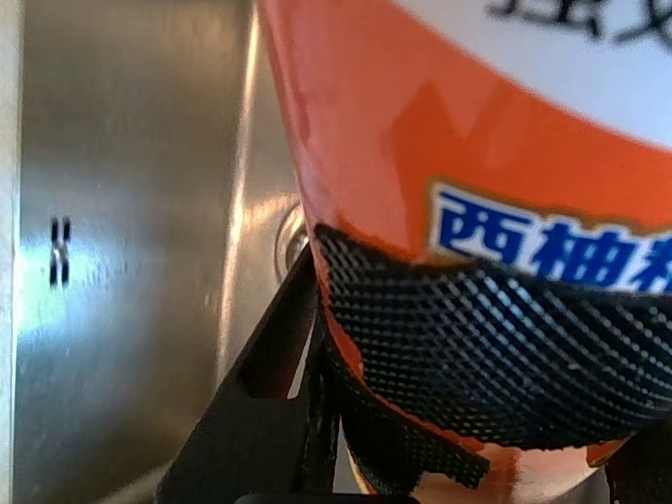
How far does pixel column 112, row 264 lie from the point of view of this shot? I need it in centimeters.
I'd estimate 47.8 centimeters.
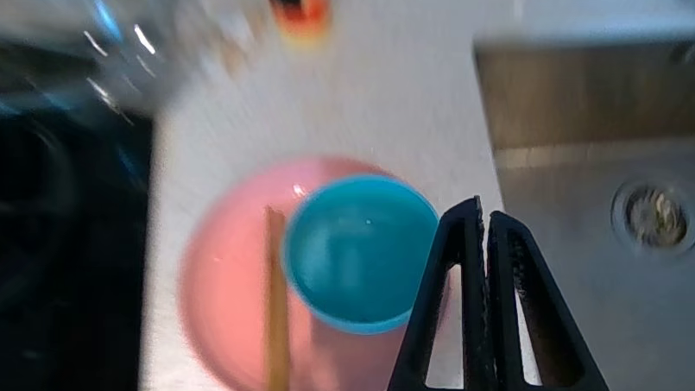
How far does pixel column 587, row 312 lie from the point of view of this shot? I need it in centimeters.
I'd estimate 62.3 centimeters.
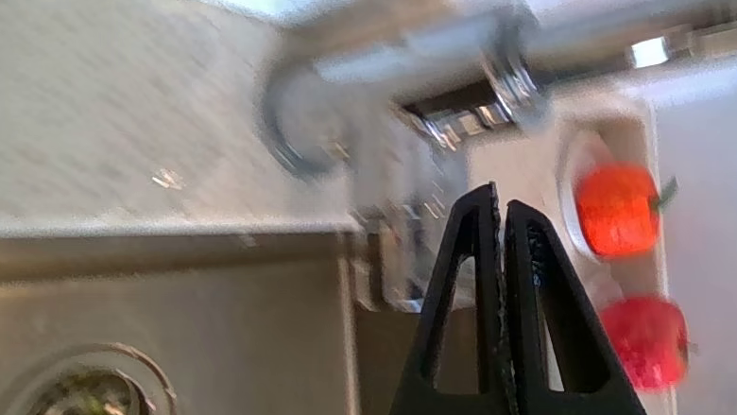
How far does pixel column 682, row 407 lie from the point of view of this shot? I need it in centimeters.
I'd estimate 50.2 centimeters.
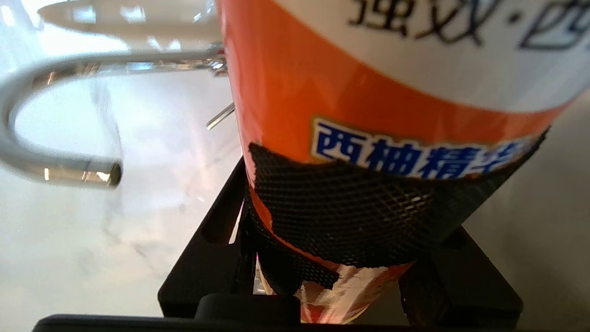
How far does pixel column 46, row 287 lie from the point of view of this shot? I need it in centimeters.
I'd estimate 65.1 centimeters.
